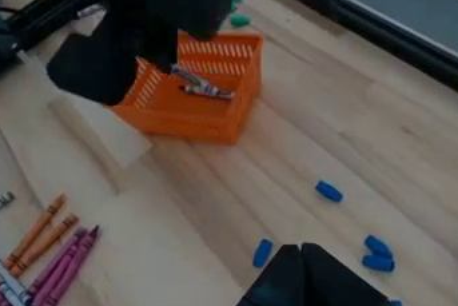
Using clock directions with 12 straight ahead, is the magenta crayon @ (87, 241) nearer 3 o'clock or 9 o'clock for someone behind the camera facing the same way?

9 o'clock

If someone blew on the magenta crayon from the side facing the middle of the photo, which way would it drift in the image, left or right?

left

